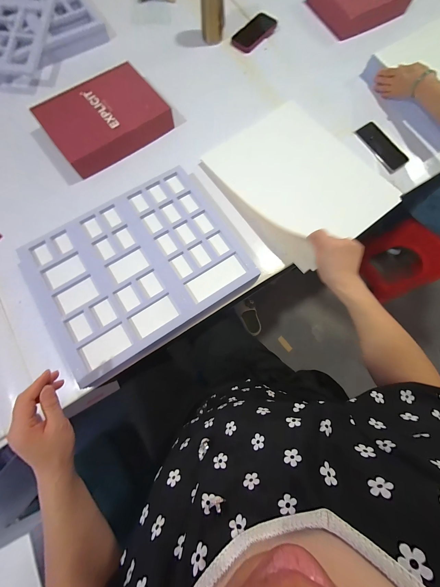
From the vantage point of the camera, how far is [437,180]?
0.818 metres

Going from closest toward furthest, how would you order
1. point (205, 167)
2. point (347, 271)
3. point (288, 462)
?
point (288, 462)
point (347, 271)
point (205, 167)

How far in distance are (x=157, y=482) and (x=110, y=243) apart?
0.449 metres

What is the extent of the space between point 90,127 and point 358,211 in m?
0.762

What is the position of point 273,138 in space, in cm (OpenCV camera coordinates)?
(16.6, -48.2, 64.6)

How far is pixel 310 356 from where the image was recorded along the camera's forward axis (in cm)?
123.7

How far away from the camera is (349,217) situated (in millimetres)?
608

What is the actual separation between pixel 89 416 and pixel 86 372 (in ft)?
2.297

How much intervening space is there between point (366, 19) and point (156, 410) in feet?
4.504

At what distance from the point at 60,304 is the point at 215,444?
42.0cm

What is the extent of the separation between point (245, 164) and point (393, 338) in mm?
596

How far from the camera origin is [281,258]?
0.536m

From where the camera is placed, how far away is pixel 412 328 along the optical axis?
4.364 ft

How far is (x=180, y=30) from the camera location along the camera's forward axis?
0.701 metres

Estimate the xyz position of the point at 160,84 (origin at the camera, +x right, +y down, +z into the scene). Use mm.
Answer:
(-180, -637, 634)

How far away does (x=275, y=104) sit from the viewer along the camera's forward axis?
665 millimetres

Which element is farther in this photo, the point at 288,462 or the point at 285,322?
the point at 285,322

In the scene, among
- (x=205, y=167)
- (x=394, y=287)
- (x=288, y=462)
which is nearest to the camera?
(x=288, y=462)

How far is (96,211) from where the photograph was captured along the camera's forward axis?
0.500m

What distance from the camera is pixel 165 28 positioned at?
2.295 feet

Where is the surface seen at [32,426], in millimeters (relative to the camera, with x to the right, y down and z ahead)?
(-250, 177, 277)

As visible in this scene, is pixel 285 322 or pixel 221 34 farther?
pixel 285 322

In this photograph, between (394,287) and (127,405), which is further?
(394,287)
